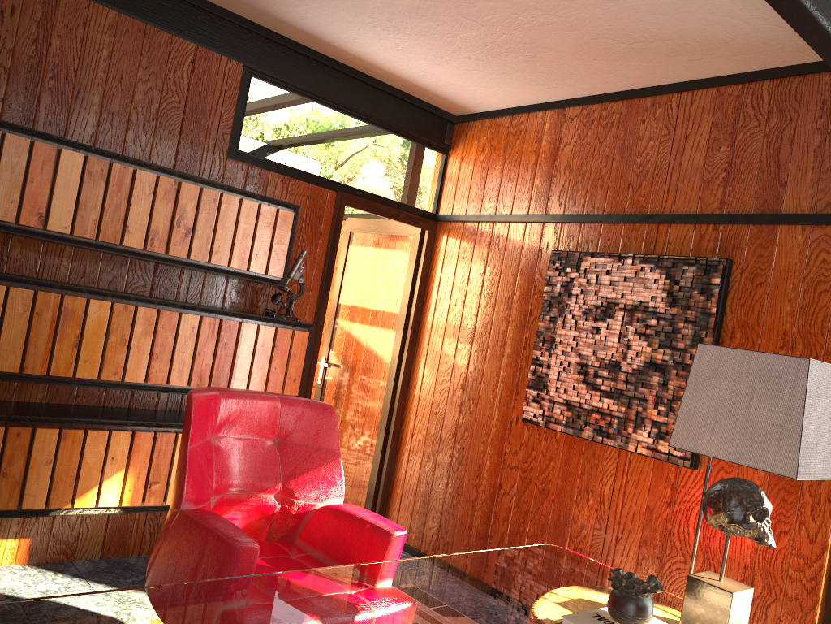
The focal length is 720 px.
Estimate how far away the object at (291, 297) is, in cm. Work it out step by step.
Opposite edges: (303, 249), (291, 320)
Physical span ≈ 35.2 cm
Span in the image = √((303 - 291)² + (320 - 249)²) = 72 px
Depth = focal length · physical span / span in the image = 720 · 35.2 / 72 = 352.0 cm
